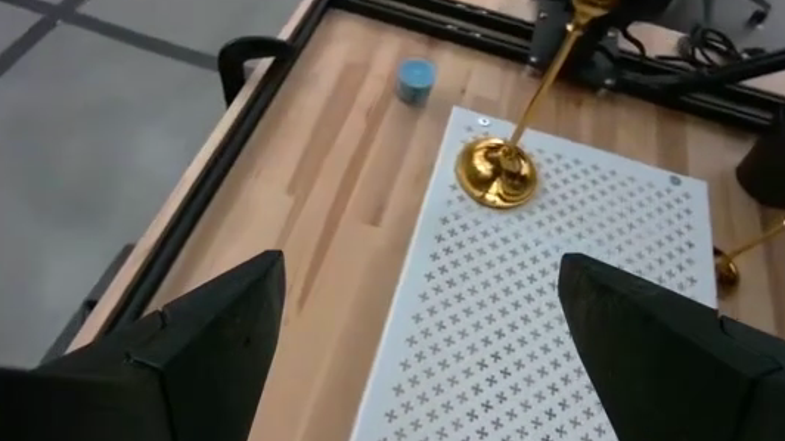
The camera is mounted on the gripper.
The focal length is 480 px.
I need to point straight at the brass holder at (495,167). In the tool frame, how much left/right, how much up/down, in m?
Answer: Shift 0.075 m to the right and 0.050 m down.
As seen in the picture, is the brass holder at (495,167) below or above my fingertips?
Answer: In the picture, the brass holder at (495,167) is above the fingertips.
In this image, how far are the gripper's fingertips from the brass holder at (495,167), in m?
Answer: 0.285 m in a straight line.
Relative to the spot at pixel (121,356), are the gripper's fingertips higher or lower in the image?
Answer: In the image, the gripper's fingertips appear higher than the spot at pixel (121,356).
